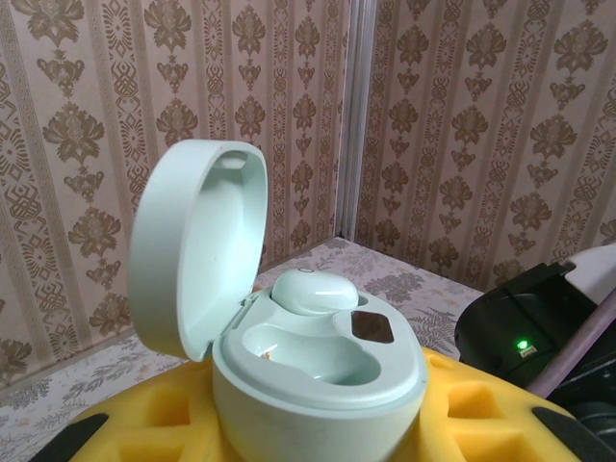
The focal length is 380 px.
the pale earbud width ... 0.4 inches.
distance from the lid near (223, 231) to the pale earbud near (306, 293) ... 1.0 inches.
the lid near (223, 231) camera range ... 3.7 inches.
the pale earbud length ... 0.8 inches.
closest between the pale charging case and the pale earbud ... The pale charging case.
